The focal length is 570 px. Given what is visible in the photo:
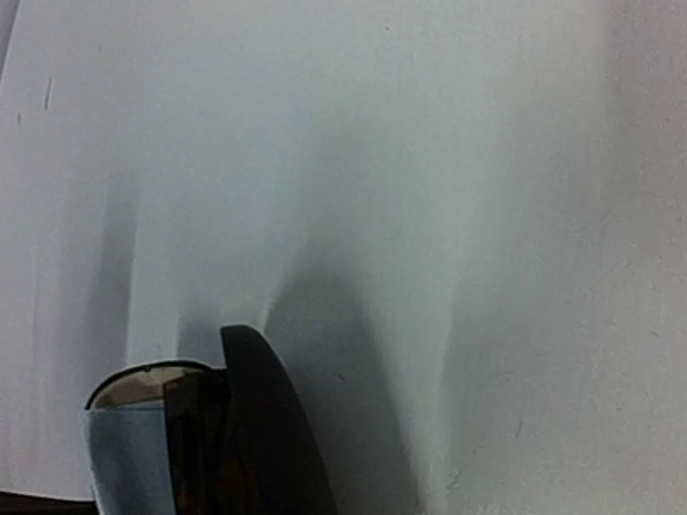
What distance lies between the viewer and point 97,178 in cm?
28.2

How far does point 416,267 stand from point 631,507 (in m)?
0.085

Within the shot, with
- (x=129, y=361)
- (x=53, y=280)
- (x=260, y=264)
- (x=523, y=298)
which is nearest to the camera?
(x=523, y=298)

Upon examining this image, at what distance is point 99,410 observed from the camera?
0.169 meters

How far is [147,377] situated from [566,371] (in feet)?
0.414

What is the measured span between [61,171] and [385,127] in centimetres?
24.1

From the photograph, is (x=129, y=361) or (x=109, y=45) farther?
(x=109, y=45)

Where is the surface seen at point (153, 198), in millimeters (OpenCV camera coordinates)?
(-85, -26, 243)

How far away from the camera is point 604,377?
119 millimetres

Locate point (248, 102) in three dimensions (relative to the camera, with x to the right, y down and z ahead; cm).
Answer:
(-3.6, -5.8, 20.5)

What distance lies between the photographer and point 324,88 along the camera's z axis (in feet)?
0.595

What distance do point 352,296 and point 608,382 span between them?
78mm

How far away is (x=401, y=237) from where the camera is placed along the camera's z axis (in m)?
0.158

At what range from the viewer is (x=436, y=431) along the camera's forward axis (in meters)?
0.146

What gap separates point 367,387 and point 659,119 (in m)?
0.108

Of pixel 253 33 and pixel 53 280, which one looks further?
pixel 53 280

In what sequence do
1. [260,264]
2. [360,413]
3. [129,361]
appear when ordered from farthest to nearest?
1. [129,361]
2. [260,264]
3. [360,413]

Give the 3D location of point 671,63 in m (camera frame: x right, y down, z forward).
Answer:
(0.077, -0.046, 0.113)

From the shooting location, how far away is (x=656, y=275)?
0.372 feet

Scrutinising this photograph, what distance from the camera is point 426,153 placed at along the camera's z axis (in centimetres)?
15.5

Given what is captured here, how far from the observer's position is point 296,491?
0.122 metres

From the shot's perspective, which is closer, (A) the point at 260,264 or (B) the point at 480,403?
(B) the point at 480,403
